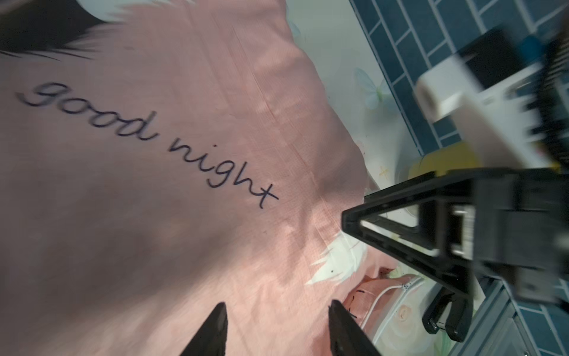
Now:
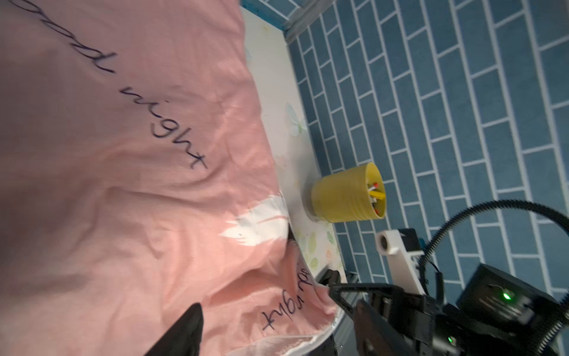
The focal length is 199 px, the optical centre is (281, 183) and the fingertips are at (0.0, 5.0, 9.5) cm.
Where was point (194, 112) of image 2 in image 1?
[247, 139]
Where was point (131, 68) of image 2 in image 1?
[174, 116]
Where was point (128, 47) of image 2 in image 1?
[166, 95]
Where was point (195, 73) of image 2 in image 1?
[238, 85]
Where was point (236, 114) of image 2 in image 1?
[296, 113]
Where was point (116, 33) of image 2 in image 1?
[152, 86]
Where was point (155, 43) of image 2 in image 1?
[191, 72]
